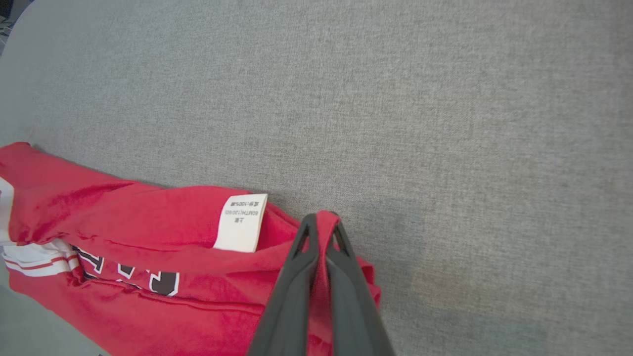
### Quick sanity check: the surface at column 96, row 236 more than 410 mm out from the camera? Reply YES or NO.
NO

### does the camera sit more than 60 mm from the surface at column 162, row 315
Reply YES or NO.
YES

### Any white care label in view? Reply YES or NO.
YES

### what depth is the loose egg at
not visible

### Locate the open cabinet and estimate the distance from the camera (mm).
not in the image

